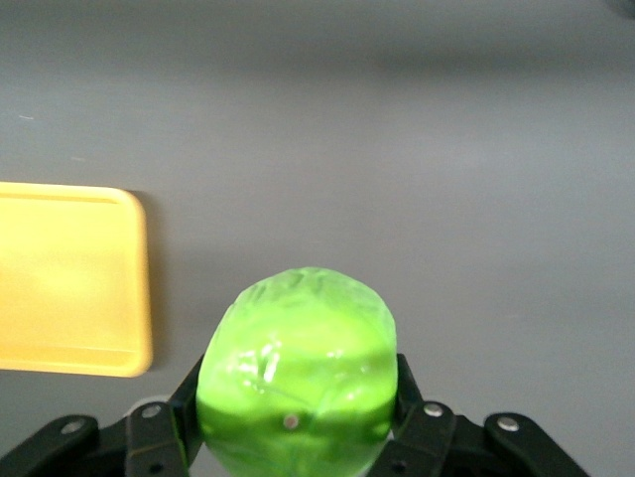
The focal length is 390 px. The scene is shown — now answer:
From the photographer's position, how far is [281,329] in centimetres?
11.8

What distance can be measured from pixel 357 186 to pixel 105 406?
49.5 centimetres

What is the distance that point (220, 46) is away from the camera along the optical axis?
0.464m

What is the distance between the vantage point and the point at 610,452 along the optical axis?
1.818 ft

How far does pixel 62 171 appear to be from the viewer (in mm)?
502

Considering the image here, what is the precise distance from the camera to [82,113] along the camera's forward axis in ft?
1.594

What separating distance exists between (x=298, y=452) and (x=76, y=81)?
1.774ft

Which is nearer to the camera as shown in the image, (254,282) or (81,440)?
(81,440)

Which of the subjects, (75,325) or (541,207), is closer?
(541,207)

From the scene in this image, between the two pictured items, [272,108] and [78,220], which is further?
[78,220]

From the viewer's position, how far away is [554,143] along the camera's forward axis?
471mm

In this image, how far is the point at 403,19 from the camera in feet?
1.479

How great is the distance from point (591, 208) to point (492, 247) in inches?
5.21

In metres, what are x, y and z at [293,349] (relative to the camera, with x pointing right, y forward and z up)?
(-0.008, 0.114, -0.032)

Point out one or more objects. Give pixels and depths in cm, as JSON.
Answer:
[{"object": "apple", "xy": [298, 383], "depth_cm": 11.1}]

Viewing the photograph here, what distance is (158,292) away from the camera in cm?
53.1

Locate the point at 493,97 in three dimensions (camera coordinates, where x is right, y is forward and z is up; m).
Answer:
(0.211, 0.464, 0.173)

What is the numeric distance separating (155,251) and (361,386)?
0.469m
